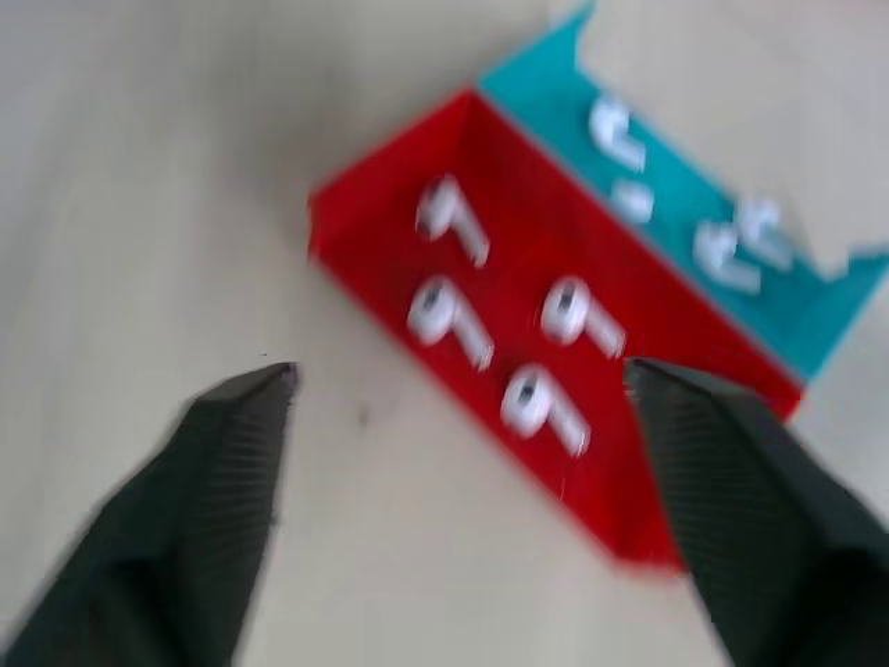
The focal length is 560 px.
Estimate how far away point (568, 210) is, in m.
0.217
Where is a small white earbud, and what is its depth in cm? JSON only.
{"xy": [439, 309], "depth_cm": 20.4}
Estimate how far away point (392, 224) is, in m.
0.218
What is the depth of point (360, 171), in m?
0.199
